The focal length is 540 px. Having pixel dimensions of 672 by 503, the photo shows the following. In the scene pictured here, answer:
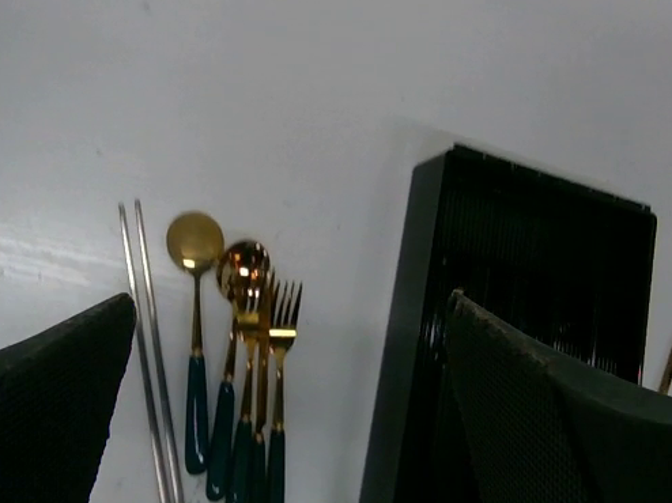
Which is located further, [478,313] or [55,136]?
[55,136]

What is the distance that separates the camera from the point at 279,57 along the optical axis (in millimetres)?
417

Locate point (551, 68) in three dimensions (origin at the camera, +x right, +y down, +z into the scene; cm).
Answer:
(20.6, -17.6, 51.7)

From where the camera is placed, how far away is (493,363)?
0.360ft

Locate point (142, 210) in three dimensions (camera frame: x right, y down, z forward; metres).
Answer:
(-0.137, -0.029, 0.370)

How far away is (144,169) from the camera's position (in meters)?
0.37

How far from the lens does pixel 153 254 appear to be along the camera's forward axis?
1.214 ft

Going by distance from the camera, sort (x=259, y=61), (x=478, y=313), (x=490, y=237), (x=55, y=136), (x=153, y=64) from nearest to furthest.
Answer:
(x=478, y=313) → (x=55, y=136) → (x=153, y=64) → (x=259, y=61) → (x=490, y=237)

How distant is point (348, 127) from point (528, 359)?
357mm

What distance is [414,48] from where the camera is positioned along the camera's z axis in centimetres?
46.3

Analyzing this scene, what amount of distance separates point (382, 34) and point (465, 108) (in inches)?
3.84

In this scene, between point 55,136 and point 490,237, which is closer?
point 55,136

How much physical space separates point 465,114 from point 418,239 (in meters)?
0.14

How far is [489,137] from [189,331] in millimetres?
308

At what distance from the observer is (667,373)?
0.54 m

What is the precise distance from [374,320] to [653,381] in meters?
0.30

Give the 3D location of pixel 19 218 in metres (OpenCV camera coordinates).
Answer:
(-0.209, -0.022, 0.341)

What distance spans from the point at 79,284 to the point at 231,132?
15.4 cm

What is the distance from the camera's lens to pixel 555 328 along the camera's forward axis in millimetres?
464

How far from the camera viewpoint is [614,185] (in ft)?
1.75

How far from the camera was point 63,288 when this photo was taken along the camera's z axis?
34.7cm

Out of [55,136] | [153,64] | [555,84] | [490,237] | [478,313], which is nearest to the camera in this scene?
[478,313]

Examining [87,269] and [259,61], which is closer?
[87,269]
